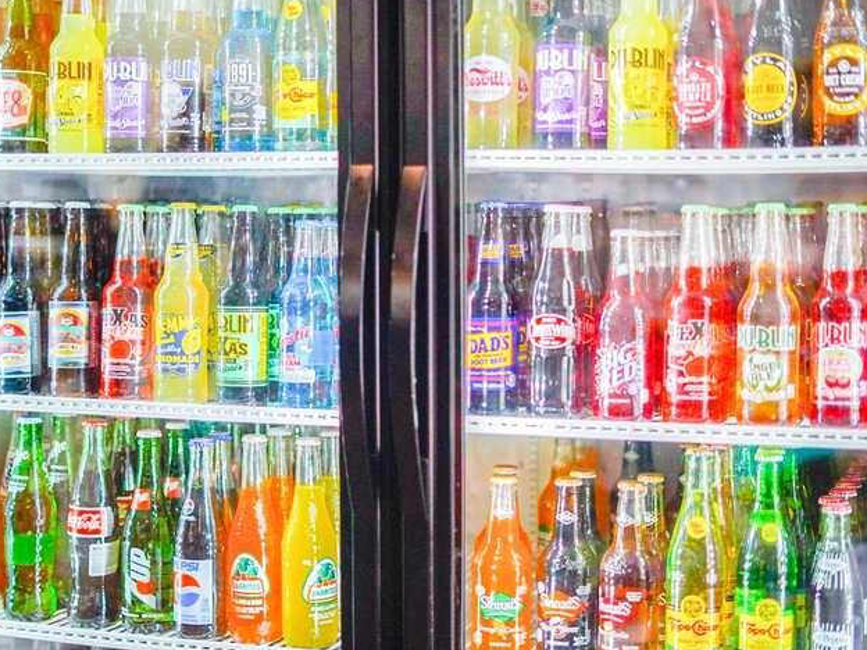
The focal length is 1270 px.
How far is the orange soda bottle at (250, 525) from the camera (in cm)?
220.5
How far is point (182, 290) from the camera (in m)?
2.244
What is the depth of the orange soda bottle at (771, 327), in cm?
195.4
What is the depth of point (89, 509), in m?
2.299
